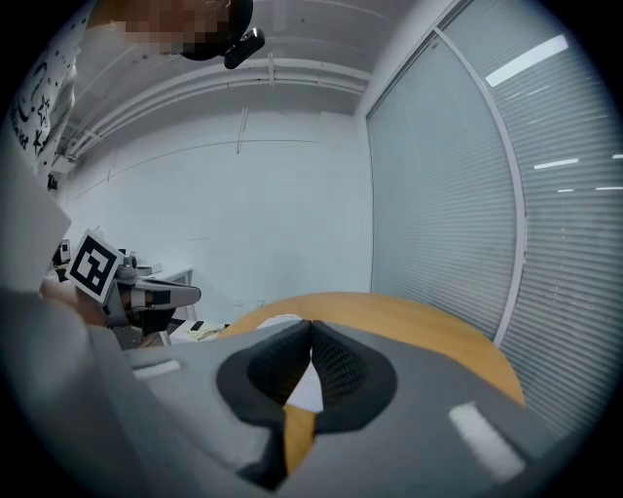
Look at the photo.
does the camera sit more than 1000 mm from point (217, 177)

Yes

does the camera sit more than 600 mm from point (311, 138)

Yes

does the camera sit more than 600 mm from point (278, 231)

Yes

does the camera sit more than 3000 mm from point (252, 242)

No

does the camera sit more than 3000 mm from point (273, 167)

No

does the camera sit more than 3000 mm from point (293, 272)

No

